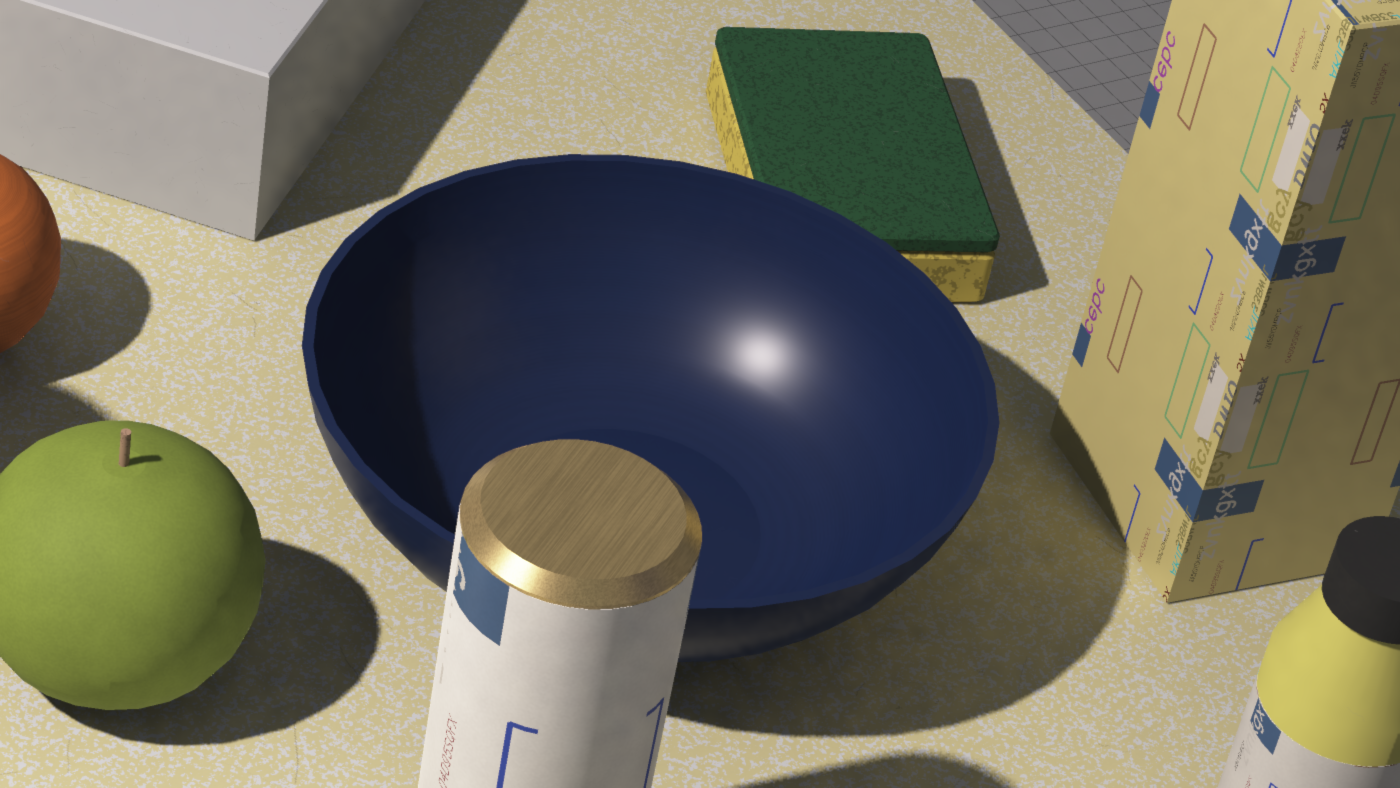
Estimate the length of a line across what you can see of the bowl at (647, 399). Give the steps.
True size: about 18.1 cm
Opposite edges: (310, 297), (975, 498)
Size in pixels = sqrt((975 - 310)^2 + (498 - 297)^2) = 695 px
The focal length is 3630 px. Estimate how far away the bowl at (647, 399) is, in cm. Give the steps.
Distance = focal length * true size / size in pixels = 3630 * 18.1 / 695 = 94.5 cm
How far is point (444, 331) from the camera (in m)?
1.000
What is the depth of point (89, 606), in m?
0.860
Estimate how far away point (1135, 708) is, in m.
0.961
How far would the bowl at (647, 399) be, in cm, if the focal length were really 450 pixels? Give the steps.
Distance = focal length * true size / size in pixels = 450 * 18.1 / 695 = 11.7 cm
